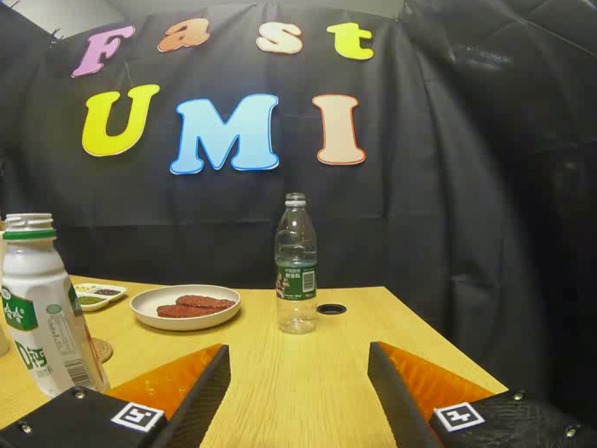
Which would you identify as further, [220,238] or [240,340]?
[220,238]

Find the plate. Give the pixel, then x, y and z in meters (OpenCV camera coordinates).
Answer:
(186, 307), at (-0.195, 0.163, 0.447)

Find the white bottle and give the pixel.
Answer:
(45, 312)

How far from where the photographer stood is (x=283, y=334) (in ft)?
1.22

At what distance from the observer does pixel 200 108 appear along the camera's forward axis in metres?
0.81

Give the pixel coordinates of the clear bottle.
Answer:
(296, 264)

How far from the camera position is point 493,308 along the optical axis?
0.64 metres

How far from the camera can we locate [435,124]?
2.636ft

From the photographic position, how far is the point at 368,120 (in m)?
0.85

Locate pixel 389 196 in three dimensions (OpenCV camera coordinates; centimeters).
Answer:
(27.5, -9.8, 83.7)

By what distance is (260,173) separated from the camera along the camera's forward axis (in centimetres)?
82.4

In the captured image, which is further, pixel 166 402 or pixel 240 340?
pixel 240 340

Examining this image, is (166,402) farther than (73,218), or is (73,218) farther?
(73,218)

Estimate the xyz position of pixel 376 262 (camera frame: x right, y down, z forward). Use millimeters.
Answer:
(235, 133, 835)

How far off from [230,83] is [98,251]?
0.76 metres

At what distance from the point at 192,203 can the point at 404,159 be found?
25.90 inches

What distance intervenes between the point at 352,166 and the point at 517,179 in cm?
50.6

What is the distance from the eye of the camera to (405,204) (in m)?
0.81

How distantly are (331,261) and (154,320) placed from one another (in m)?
0.57

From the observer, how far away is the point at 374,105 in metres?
0.84

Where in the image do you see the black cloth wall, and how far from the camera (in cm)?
(481,198), 70.0 cm
